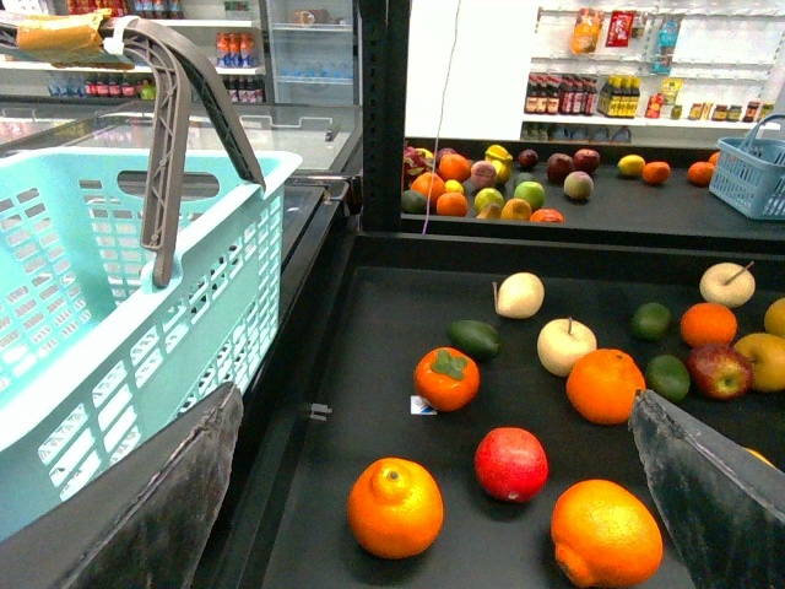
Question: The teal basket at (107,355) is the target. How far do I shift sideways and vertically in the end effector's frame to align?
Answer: 5.6 in left, then 2.7 in down

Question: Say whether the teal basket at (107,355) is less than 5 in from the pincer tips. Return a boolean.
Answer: false

